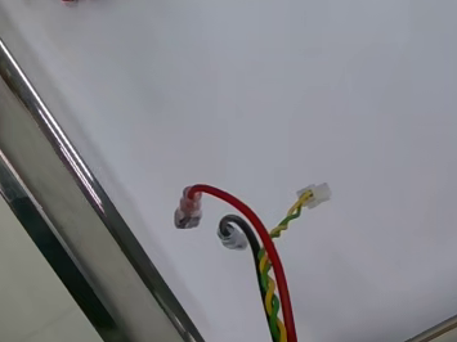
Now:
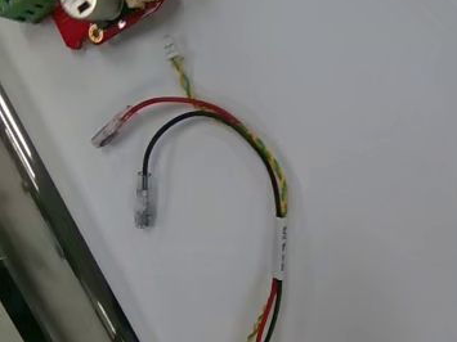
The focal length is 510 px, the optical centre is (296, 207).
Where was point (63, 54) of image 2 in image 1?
[59, 8]
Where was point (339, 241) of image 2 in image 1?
[322, 135]
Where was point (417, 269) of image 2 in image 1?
[395, 149]
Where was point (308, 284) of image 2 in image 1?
[300, 182]
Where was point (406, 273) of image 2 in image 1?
[386, 155]
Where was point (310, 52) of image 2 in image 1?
out of view
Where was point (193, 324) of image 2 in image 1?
[202, 241]
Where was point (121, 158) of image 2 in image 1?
[119, 94]
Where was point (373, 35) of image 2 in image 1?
out of view
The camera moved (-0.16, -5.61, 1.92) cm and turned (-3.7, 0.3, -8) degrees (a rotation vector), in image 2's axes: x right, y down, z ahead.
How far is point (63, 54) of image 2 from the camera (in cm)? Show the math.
In image 1: (59, 8)
Lens distortion: small
With the camera's turn undone = (59, 8) rotated by (3.7, -0.3, 8) degrees = (82, -64)
Disparity in y = -64 - 54 = -118 px
Pixels from centre = -64 - 207 = -271 px
Depth = (focal length · move down - pixels from centre · move ahead) / disparity = (510 · (-5.61) - (-271) · 1.92) / (-118) = (-2861.1 - (-520.32)) / (-118) = -2340.78 / (-118) = 19.8 cm
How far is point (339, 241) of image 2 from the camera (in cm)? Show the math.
In image 1: (322, 135)
Lens distortion: small
With the camera's turn undone = (322, 135) rotated by (3.7, -0.3, 8) degrees = (332, 105)
Disparity in y = 105 - 241 = -136 px
Pixels from centre = 105 - 207 = -102 px
Depth = (focal length · move down - pixels from centre · move ahead) / disparity = (510 · (-5.61) - (-102) · 1.92) / (-136) = (-2861.1 - (-195.84)) / (-136) = -2665.26 / (-136) = 19.6 cm
